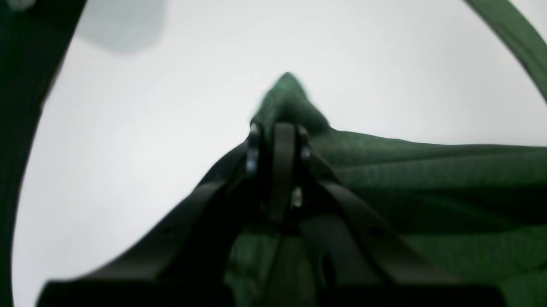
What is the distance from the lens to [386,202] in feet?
0.608

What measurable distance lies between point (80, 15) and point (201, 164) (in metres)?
0.207

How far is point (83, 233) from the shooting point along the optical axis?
0.167 metres

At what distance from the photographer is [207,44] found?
240mm

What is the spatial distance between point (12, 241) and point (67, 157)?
67 millimetres

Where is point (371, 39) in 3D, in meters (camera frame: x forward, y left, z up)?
(0.273, -0.111, 0.138)

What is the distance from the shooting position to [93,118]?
198 millimetres

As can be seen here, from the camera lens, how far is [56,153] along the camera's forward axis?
184mm

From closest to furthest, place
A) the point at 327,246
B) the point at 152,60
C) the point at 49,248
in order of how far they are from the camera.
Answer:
the point at 327,246, the point at 49,248, the point at 152,60

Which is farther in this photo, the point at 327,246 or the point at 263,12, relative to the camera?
the point at 263,12

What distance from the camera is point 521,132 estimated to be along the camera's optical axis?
253 millimetres

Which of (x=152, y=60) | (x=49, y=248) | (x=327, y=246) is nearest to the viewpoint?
(x=327, y=246)

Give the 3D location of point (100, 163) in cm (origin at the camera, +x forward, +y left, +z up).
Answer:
(18.5, 14.2, -0.7)

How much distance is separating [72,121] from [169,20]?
0.457 feet

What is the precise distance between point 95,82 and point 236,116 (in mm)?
132

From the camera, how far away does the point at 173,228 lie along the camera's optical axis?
0.204 feet

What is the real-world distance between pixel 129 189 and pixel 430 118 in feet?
0.954

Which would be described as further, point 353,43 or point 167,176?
point 353,43

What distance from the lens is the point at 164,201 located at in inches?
7.14

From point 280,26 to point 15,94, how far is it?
10.11 inches

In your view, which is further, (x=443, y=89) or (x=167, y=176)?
(x=443, y=89)

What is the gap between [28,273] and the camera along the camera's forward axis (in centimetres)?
15.4

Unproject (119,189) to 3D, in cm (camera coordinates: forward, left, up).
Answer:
(18.0, 12.4, -2.7)
